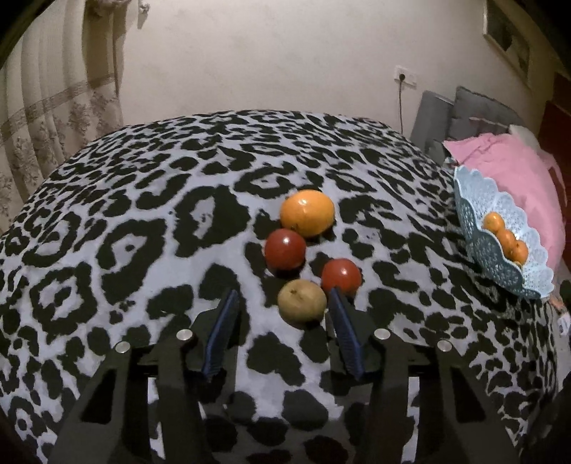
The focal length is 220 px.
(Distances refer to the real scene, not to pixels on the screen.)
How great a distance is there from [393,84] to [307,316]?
1.34 m

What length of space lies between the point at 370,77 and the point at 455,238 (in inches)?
43.85

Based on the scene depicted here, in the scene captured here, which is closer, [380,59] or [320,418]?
[320,418]

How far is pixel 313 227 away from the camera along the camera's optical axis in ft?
0.54

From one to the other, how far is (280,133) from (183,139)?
0.489 feet

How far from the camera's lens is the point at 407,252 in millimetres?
178

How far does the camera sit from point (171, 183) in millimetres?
201

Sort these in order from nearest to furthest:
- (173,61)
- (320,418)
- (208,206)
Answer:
(320,418)
(208,206)
(173,61)

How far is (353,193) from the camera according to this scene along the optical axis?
8.74 inches

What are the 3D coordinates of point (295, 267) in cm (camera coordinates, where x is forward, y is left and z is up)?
(15.1, -0.9, -2.2)

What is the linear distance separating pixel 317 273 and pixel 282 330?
0.166 ft

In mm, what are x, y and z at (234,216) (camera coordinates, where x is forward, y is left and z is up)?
(185, 42, 16)

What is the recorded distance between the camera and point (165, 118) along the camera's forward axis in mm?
886

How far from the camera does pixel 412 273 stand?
16.3cm

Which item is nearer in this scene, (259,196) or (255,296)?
(255,296)

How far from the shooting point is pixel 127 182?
0.661 ft

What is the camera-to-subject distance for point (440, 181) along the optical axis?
286mm

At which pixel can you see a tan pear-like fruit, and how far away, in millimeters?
(302, 301), 122 millimeters
